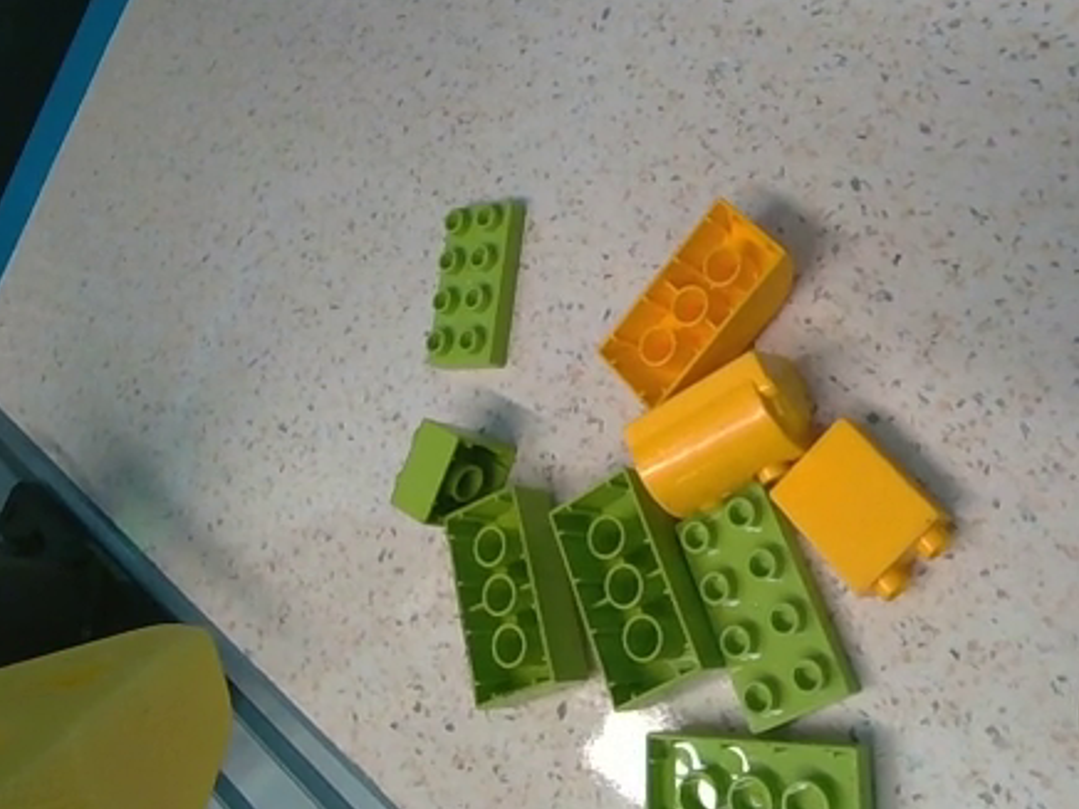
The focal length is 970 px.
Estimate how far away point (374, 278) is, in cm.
41.4
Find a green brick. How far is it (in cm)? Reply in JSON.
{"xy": [471, 330], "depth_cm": 35.6}
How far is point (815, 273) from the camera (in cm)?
30.4
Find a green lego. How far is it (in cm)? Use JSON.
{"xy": [728, 800], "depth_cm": 26.2}
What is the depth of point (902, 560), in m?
0.255
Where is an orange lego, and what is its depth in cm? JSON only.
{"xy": [718, 293], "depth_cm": 29.8}
